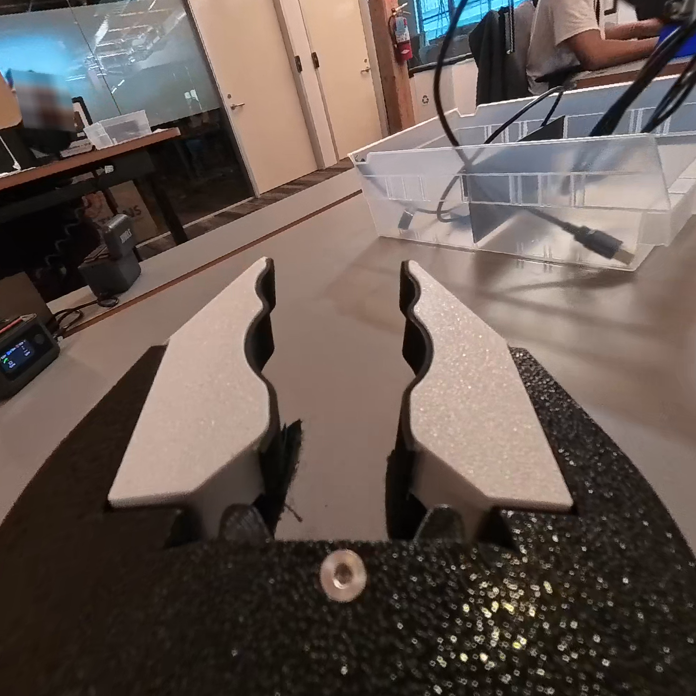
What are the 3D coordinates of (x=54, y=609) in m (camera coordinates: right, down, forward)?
(-0.037, 0.032, 0.053)

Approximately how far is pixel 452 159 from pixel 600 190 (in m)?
0.118

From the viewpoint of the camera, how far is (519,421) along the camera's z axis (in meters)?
0.078

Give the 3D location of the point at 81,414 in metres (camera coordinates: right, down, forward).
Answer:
(-0.211, 0.050, 0.315)

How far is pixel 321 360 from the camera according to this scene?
0.981 feet

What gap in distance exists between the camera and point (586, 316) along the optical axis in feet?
0.881

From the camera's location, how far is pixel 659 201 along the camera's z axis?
25.3cm

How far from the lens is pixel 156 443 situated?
0.072 metres

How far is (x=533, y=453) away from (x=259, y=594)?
0.049m

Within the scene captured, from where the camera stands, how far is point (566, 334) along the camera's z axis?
25.9 centimetres

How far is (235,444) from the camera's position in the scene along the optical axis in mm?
72

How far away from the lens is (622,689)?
0.047 metres

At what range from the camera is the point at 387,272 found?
389mm

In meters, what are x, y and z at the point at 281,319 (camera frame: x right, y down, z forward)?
(-0.062, -0.029, 0.362)
